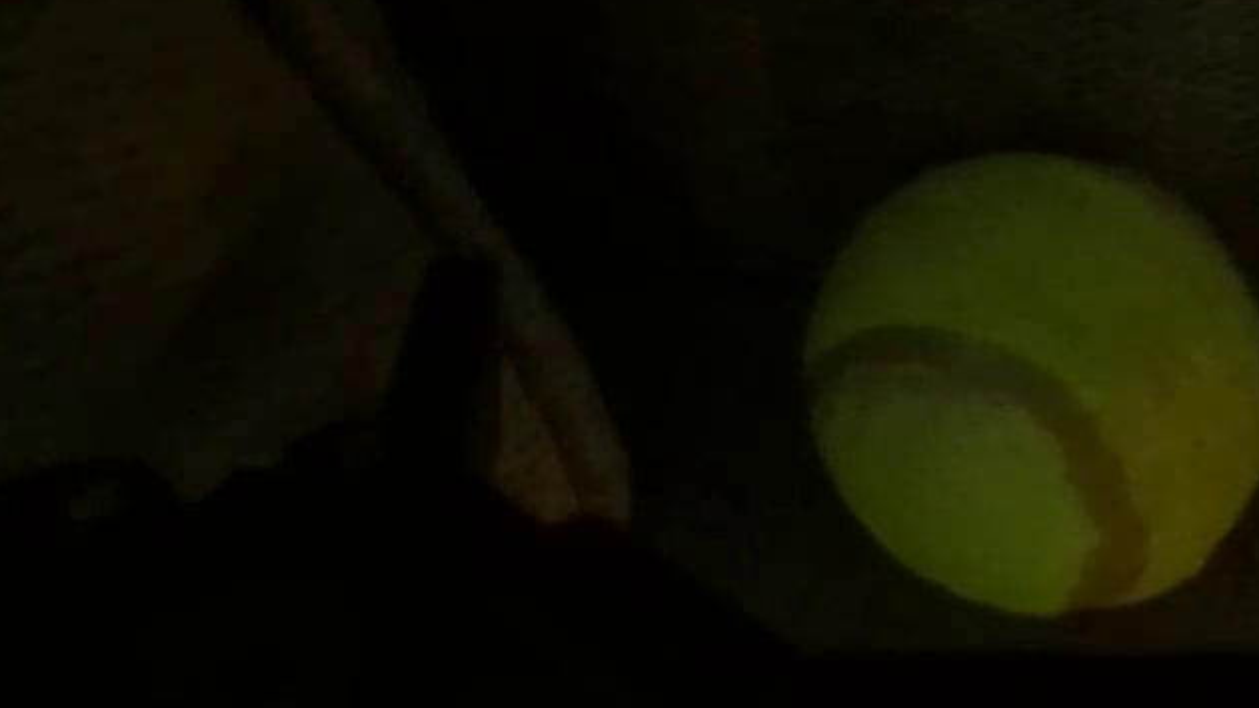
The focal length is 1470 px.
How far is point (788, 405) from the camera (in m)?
0.247
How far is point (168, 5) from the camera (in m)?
0.147
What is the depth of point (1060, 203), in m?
0.187
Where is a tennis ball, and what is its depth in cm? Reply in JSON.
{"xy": [1040, 355], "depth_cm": 17.8}
